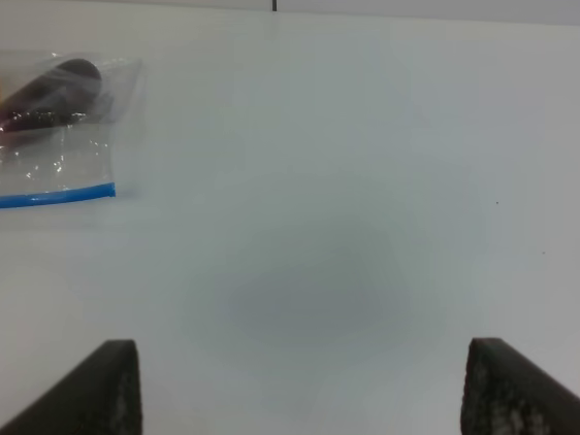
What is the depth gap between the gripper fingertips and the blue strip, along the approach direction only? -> ~37.6 cm
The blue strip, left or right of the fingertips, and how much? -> Left 13.0 cm
